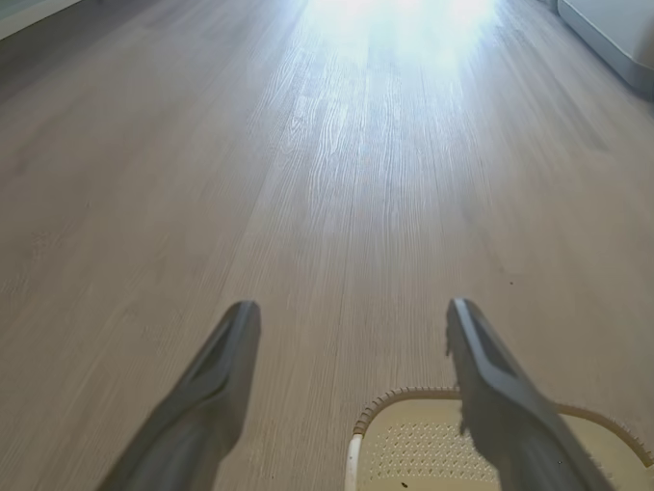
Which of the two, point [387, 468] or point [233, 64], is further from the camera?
Point [233, 64]

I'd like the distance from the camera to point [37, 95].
1.17 m

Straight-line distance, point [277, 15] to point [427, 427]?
1.76 m

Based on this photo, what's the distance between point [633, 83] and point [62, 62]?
1.89 m

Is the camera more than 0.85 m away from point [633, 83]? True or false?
True

